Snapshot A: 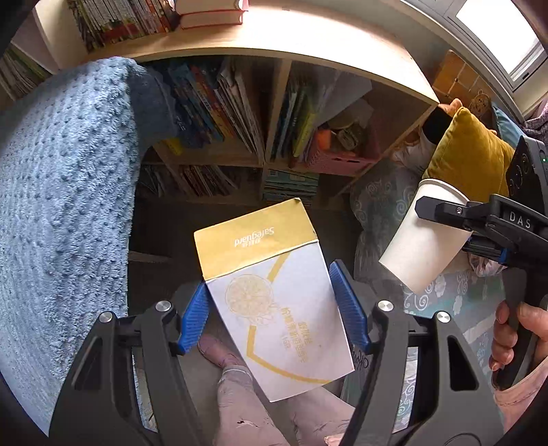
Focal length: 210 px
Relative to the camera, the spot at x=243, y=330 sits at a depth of 98 mm.
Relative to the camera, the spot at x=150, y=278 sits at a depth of 739 mm.
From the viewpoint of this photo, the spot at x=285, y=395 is 93 mm away.
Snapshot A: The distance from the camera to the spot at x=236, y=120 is 417 mm.
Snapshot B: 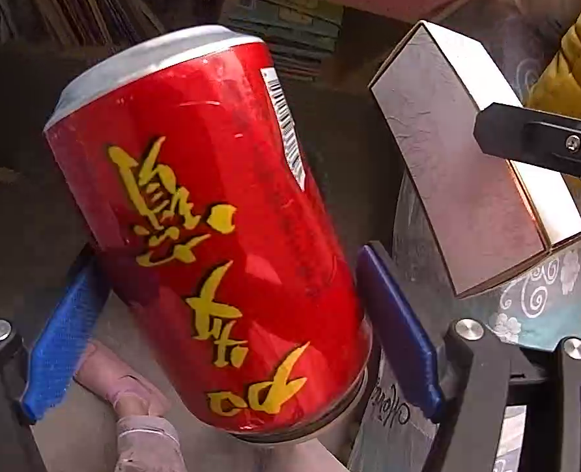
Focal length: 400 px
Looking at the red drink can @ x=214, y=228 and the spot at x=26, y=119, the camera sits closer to the red drink can @ x=214, y=228.
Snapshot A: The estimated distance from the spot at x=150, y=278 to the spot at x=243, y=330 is 833 mm.
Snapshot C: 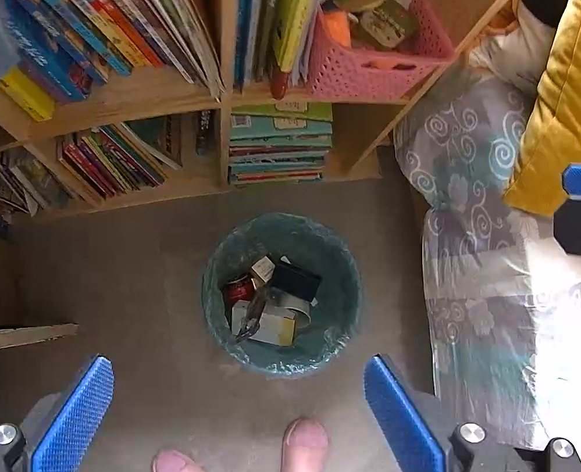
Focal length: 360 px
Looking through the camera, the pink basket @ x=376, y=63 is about 377 mm away.
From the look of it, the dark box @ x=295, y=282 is 664 mm from the camera.
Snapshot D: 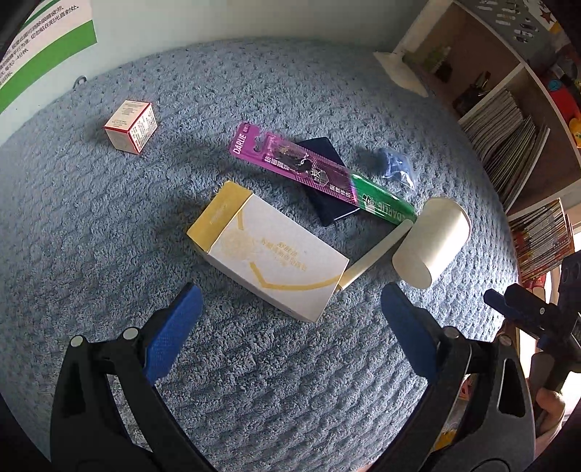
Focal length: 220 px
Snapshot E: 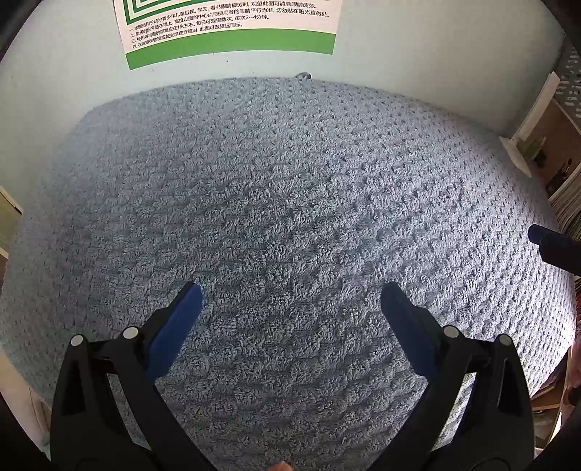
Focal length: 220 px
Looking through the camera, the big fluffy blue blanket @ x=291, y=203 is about 232 mm away.
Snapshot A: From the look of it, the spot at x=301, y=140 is 433 mm from the camera.
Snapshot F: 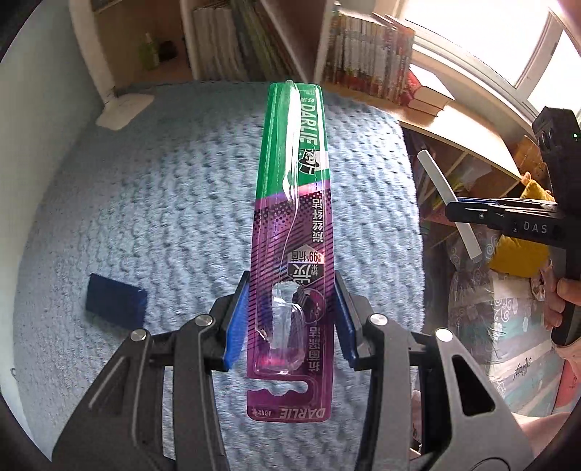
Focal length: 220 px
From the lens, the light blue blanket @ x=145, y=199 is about 252 mm away.
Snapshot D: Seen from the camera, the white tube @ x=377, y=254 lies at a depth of 202 mm.
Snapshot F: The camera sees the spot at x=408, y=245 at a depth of 250 mm.
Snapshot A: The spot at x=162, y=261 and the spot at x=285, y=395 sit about 725 mm from each other.
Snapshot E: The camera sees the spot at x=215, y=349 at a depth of 159 mm.
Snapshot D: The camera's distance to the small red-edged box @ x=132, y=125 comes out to 150 mm.
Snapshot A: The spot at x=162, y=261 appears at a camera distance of 685 mm.
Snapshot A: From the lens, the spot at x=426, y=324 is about 64 mm away.
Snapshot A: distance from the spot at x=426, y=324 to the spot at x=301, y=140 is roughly 424 mm
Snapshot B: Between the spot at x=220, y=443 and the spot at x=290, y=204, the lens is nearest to the spot at x=290, y=204.
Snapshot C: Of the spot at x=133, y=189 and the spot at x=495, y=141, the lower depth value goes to the spot at x=495, y=141.
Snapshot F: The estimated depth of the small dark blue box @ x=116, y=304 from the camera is 186 mm.
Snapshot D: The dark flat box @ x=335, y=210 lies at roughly 197 mm from the camera.
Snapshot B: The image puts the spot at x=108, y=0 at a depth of 499 mm.
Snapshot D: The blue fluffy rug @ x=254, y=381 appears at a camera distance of 153 mm.
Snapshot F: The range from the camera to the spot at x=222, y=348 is 64 mm.
